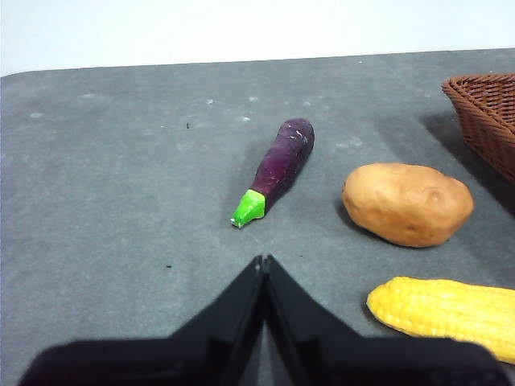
<question>If the gripper sweeps from the far left of the camera view to the far right, does it pass the potato before or after passing its current position?</question>
<answer>After</answer>
<question>Which would a vertical shutter slit moving right-to-left across the frame expose first, the corn or the eggplant?</question>
<answer>The corn</answer>
<question>A person faces the camera. To push the potato toward the eggplant, which way should they slide it, their left or right?</question>
<answer>Right</answer>
<question>Would the corn survive a crop that discards the left half of the image?</question>
<answer>Yes</answer>
<question>If a gradient fades the image to black at its bottom edge, which of the potato or the corn would be dimmed more?</question>
<answer>The corn</answer>
